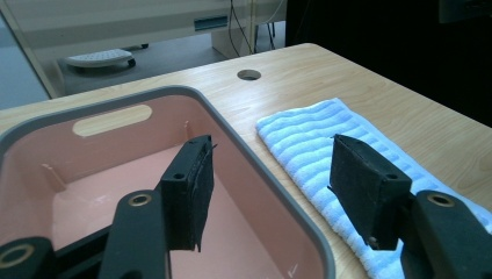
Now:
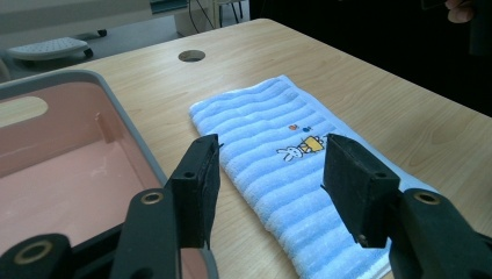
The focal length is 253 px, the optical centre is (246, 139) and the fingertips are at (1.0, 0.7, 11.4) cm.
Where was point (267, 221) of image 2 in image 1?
[336, 223]
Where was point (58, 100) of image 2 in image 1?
[161, 109]
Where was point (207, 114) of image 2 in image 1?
[273, 128]
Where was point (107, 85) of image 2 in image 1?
[206, 99]
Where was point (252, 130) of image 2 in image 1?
[314, 145]
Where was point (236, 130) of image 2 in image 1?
[300, 144]
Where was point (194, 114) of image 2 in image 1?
[261, 127]
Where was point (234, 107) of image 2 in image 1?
[296, 124]
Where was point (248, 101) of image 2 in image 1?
[307, 119]
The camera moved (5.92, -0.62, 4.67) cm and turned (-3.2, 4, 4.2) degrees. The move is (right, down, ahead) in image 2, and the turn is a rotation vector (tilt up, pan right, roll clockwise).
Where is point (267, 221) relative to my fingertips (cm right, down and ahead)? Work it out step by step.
In image 1: (336, 223)
Lens distortion: small
Corrected for the turn = (336, 223) rotated by (3.2, -4, -4.2) degrees = (320, 200)
Shift in x = 320 - 267 = 53 px
Pixels from centre = 320 - 246 = 74 px
Depth = (focal length * move right - pixels from centre * move ahead) / shift = (253 * 5.92 - 74 * 4.67) / 53 = (1497.76 - 345.58) / 53 = 1152.18 / 53 = 21.7 cm
Right of the camera = (x - centre x) * depth / focal length = (267 - 246) * 21.7 / 253 = 1.8 cm
Down from the camera = (y - centre y) * depth / focal length = (221 - 139) * 21.7 / 253 = 7.0 cm
From the fingertips = (right, down, depth) - fingertips = (1.8, 7.0, 21.7) - (1.0, 0.7, 11.4) = (0.8, 6.3, 10.3) cm
Between the fingers? no
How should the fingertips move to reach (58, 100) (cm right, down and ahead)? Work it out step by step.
In image 1: (161, 109)
Lens distortion: small
Corrected for the turn = (161, 109) rotated by (3.2, -4, -4.2) degrees = (138, 101)
Shift in x = 138 - 58 = 80 px
Pixels from centre = 138 - 246 = -108 px
Depth = (focal length * move right - pixels from centre * move ahead) / shift = (253 * 5.92 - (-108) * 4.67) / 80 = (1497.76 - (-504.36)) / 80 = 2002.12 / 80 = 25.0 cm
Right of the camera: about -18.8 cm
Down from the camera: about -3.9 cm
From the fingertips = (right, down, depth) - fingertips = (-18.8, -3.9, 25.0) - (1.0, 0.7, 11.4) = (-19.8, -4.6, 13.6) cm
Between the fingers? no
